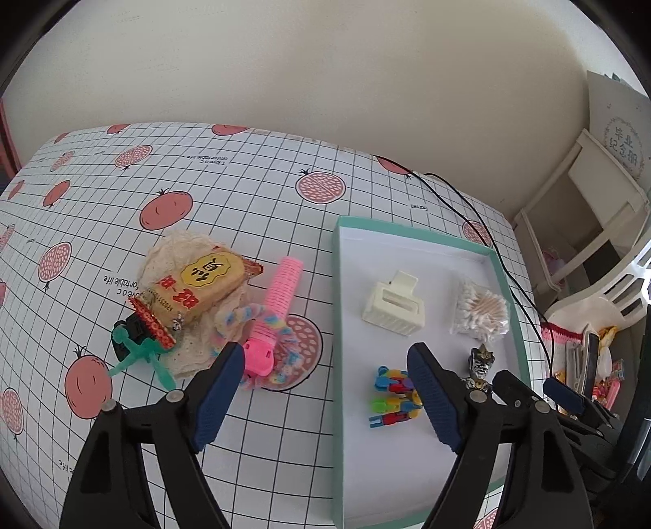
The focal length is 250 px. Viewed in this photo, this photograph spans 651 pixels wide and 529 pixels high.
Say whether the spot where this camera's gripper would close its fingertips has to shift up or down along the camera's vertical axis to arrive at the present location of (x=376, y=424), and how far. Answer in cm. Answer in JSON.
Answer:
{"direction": "down", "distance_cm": 7.8}

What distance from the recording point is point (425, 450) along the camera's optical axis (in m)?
0.174

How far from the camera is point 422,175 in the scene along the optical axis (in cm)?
38.5

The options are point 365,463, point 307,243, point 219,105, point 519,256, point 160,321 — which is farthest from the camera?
point 219,105

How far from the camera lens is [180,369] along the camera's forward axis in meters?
0.147

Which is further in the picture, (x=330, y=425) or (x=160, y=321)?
(x=330, y=425)

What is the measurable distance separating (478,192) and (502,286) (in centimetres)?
30.1

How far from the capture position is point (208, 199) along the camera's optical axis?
26.5cm

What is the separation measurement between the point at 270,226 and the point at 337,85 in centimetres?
30.6

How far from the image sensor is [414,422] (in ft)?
0.612

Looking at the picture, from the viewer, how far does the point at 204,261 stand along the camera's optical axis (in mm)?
176

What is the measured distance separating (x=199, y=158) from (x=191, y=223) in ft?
0.432

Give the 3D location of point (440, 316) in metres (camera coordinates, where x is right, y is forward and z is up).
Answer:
(0.126, 0.247, -0.039)

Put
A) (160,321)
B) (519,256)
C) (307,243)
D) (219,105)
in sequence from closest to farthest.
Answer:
(160,321)
(307,243)
(519,256)
(219,105)

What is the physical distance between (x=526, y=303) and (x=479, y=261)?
118mm

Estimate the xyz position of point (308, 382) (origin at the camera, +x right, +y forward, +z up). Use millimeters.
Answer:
(-13, 192, -84)

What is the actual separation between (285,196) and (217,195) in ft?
0.276

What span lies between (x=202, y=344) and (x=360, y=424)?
139 millimetres

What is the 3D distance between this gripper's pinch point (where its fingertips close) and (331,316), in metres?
0.096

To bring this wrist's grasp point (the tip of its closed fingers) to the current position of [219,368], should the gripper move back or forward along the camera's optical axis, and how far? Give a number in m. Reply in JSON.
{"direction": "back", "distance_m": 0.048}

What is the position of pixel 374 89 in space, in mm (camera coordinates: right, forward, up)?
(88, 337, 332)

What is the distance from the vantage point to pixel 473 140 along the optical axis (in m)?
0.367

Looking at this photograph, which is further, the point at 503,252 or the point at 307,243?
the point at 503,252

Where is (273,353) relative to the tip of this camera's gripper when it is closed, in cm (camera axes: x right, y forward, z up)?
(-3.8, 4.9, -2.0)

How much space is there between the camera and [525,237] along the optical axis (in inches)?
16.58

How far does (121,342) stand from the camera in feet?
0.460

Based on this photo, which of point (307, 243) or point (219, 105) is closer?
point (307, 243)
